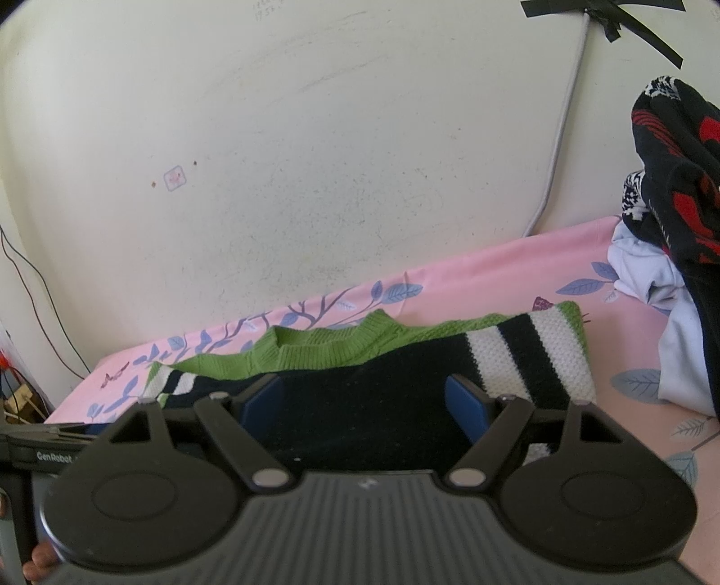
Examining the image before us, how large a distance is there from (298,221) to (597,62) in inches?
13.62

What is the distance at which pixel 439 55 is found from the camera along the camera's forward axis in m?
0.232

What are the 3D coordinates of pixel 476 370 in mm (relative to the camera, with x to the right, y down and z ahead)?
(56, 36, 167)

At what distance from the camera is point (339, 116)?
27.5cm

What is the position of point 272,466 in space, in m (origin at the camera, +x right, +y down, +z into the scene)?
(-0.021, 0.035, 0.062)

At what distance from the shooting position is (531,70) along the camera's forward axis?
22.1 cm

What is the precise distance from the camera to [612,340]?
0.571 ft

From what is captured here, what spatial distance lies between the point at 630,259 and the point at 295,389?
0.815ft

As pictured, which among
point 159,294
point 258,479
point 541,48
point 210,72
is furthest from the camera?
point 159,294

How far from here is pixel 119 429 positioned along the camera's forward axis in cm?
6.4

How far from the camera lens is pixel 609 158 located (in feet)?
0.788

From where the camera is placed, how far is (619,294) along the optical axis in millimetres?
207

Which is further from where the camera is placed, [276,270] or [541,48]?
[276,270]

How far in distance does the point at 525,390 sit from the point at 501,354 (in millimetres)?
28

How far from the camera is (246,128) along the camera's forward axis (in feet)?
0.954

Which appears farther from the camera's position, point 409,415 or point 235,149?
point 235,149

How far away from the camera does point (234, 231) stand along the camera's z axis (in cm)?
35.2

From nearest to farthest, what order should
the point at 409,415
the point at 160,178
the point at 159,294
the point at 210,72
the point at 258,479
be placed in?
the point at 258,479
the point at 409,415
the point at 210,72
the point at 160,178
the point at 159,294

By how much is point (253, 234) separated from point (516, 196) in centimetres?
27.6

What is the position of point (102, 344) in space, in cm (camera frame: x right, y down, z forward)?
(-54.6, 8.8, 52.2)

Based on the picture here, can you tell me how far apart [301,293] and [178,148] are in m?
0.228

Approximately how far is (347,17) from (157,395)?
15.86 inches

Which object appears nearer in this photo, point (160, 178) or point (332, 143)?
point (332, 143)
